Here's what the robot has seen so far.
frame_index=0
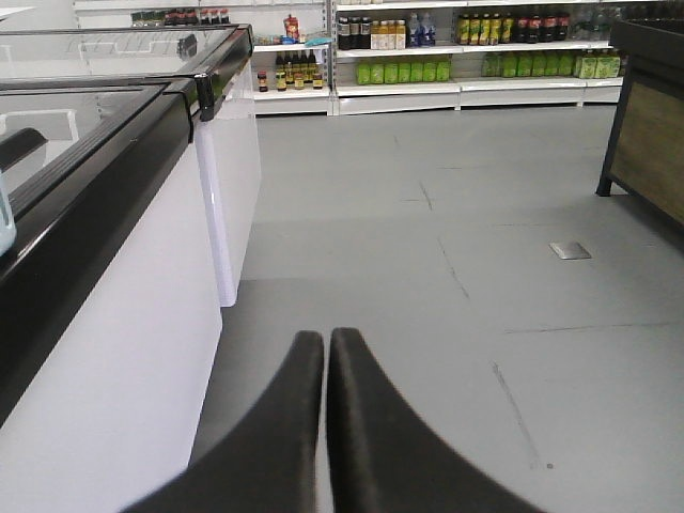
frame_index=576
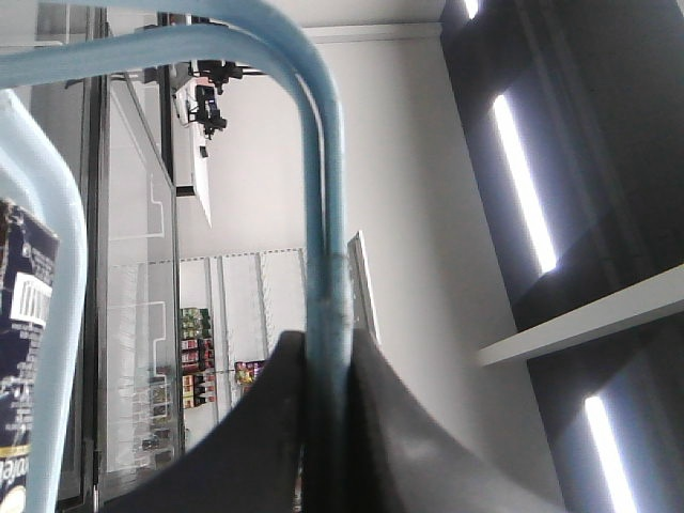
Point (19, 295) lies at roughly 21 cm from the camera.
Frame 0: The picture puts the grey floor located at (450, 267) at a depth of 193 cm.
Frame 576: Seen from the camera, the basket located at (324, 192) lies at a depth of 11 cm.
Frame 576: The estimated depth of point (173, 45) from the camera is 13 cm.
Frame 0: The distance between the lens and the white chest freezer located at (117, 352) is 55 cm.
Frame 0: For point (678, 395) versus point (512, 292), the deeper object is point (512, 292).
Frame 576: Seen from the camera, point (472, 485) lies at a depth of 6 cm.
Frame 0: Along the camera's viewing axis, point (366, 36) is 378 cm out.
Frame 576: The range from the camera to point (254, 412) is 8 cm.
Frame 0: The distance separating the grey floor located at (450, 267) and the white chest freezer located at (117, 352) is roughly 154 cm.
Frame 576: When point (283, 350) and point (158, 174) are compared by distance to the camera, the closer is point (283, 350).
